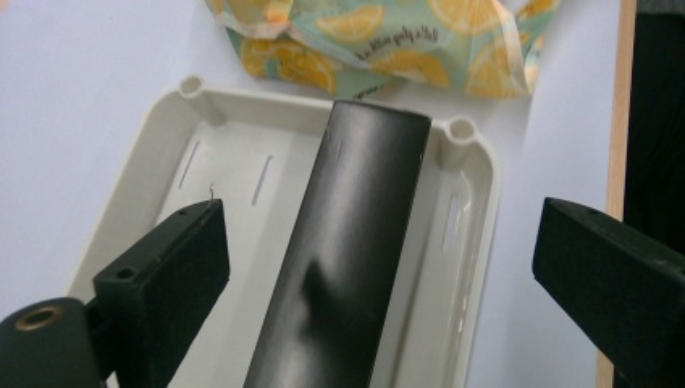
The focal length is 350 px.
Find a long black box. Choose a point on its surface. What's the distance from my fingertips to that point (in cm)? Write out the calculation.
Where the fingertips would meet: at (372, 217), depth: about 11.4 cm
Long black box: at (348, 249), depth: about 14.5 cm
Ahead = object depth - fingertip depth = 14.5 - 11.4 = 3.1 cm
Right of the fingertips: about -0.7 cm
Down from the fingertips: about 1.5 cm
Straight-line distance = sqrt(ahead^2 + right^2 + down^2) = sqrt(3.1^2 + (-0.7)^2 + 1.5^2) = 3.5 cm
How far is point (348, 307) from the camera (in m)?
0.14
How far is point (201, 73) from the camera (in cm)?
26.2
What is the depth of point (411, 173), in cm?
15.1
